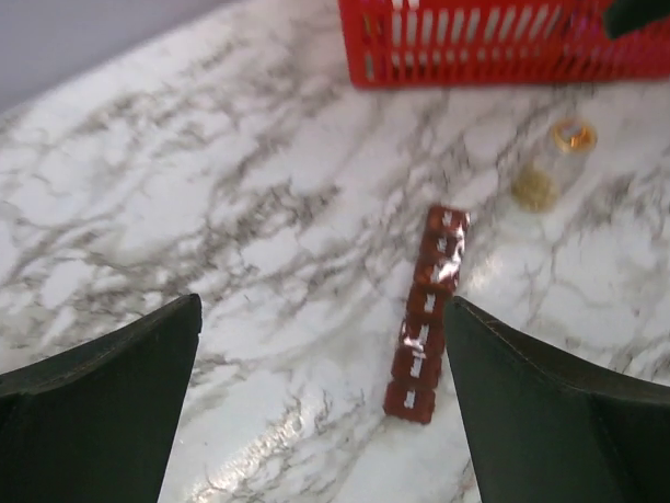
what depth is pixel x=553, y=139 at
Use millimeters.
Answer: 353
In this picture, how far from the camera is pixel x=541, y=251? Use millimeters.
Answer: 413
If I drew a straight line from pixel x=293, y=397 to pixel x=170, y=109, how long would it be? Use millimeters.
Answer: 364
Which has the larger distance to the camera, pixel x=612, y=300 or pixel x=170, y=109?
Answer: pixel x=170, y=109
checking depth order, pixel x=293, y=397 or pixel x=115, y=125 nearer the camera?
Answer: pixel x=293, y=397
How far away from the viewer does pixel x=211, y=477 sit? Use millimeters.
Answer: 348
